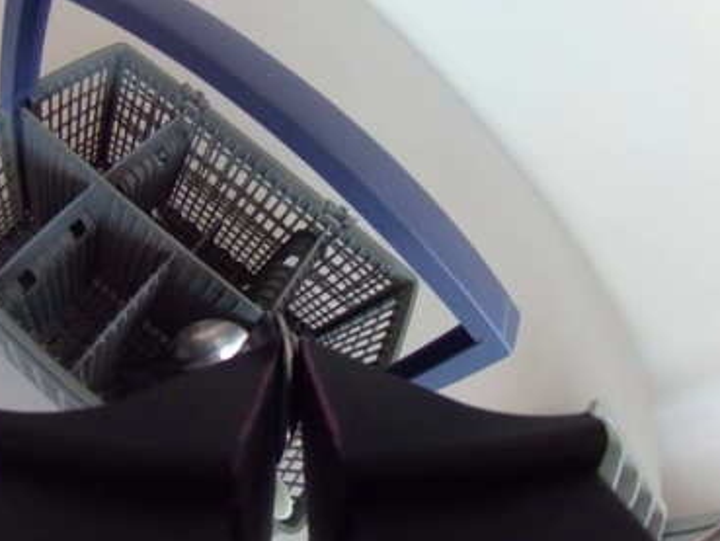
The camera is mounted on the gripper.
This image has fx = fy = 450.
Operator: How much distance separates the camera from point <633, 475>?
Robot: 42.8 centimetres
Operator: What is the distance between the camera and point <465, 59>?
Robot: 60.4 centimetres
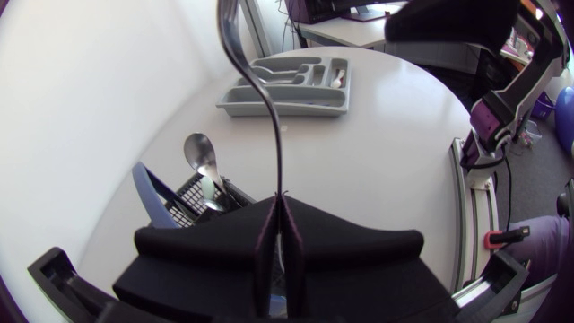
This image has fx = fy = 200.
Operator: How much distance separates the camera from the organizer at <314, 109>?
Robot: 46.0 centimetres
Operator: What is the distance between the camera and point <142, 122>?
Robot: 61.1 centimetres
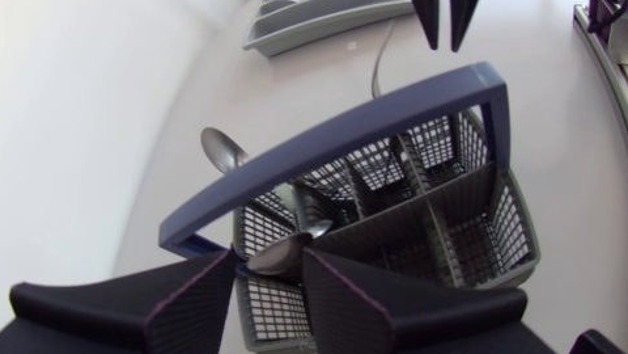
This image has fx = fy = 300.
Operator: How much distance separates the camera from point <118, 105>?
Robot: 57.0 centimetres
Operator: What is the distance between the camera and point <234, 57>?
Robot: 64.8 centimetres
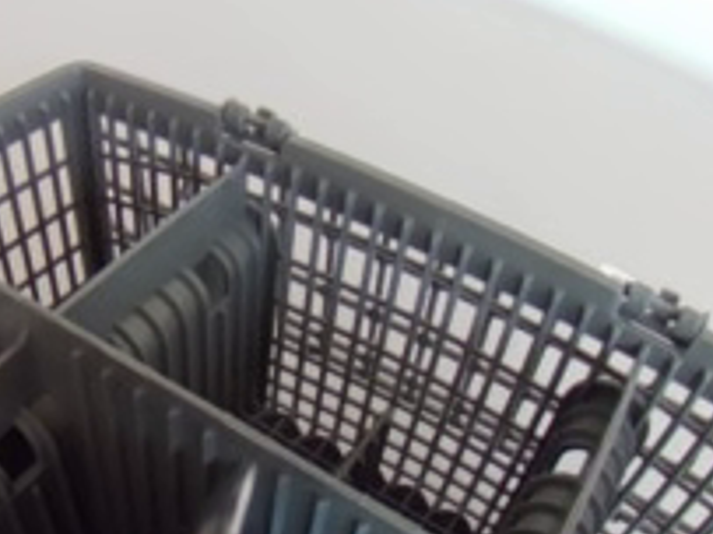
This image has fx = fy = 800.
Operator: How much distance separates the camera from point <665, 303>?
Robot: 16.1 centimetres
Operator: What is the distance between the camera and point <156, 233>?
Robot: 16.5 centimetres
